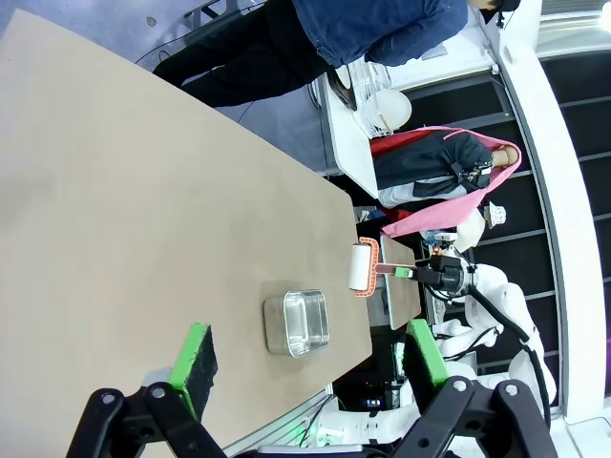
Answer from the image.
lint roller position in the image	[363, 269]
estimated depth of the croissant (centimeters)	No croissant in this image.
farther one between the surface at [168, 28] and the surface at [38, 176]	surface at [168, 28]
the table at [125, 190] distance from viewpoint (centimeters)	41.1
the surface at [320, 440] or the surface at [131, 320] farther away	surface at [320, 440]
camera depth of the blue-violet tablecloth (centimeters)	No blue-violet tablecloth in view.
